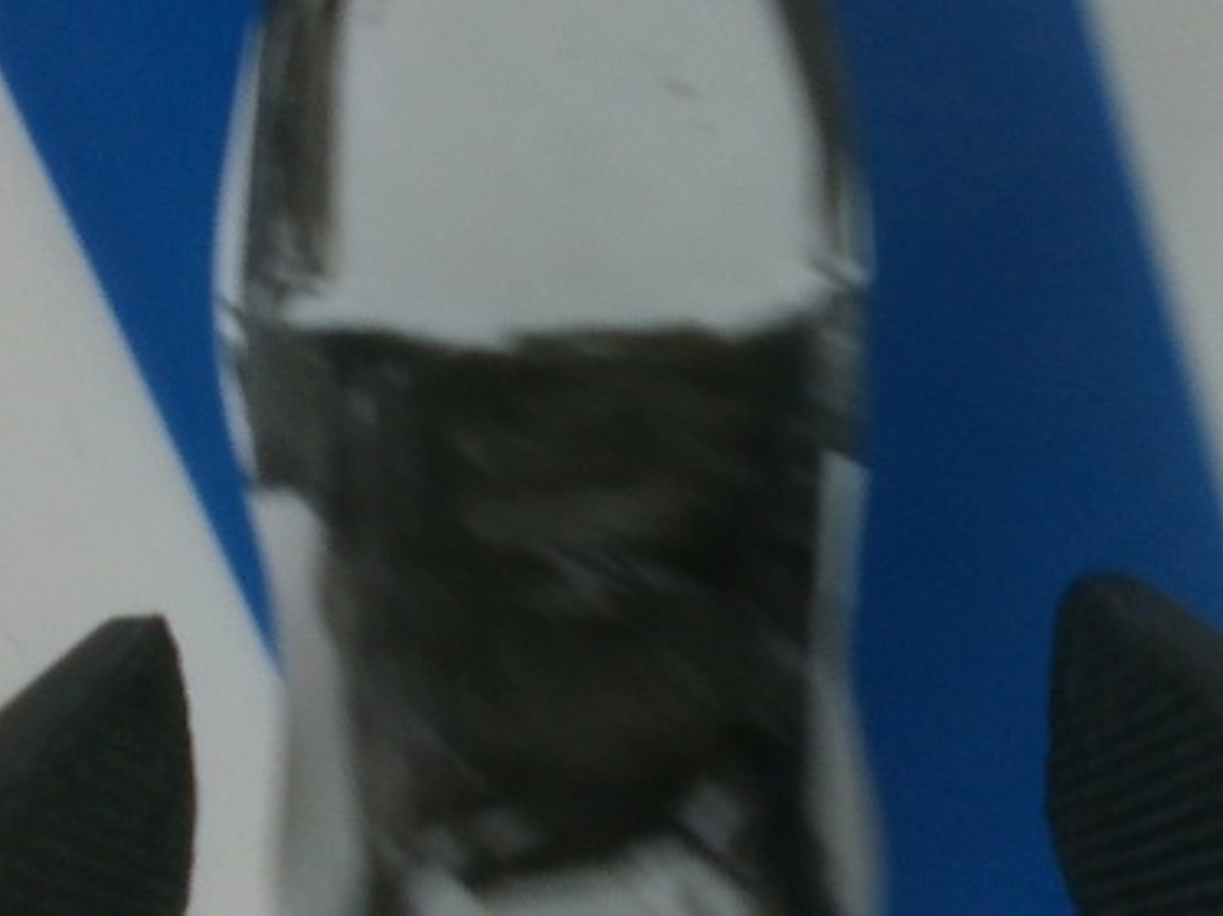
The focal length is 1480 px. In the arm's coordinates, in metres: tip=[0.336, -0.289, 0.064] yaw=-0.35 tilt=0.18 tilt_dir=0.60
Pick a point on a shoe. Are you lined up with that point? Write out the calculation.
Shoe: at (528, 230)
Going straight down, the gripper lands at: (657, 690)
Gap right in the picture ~ -0.008 m
Gap up in the picture ~ 0.041 m
Picture right, in the arm's axes = (cos(yaw), sin(yaw)) = (cos(-0.35), sin(-0.35)) = (0.939, -0.343)
Picture up, in the arm's axes = (-sin(yaw), cos(yaw)) = (0.343, 0.939)
Move = gap right * picture right + gap up * picture up = -0.008 * (0.939, -0.343) + 0.041 * (0.343, 0.939) = (0.007, 0.041) m
Target = tip + move = (0.336, -0.289) + (0.007, 0.041) = (0.343, -0.248) m
Length of the move = sqrt(0.007**2 + 0.041**2) = 0.042 m
Lined up (within 0.02 m)? 0.042 >= 0.02, so no
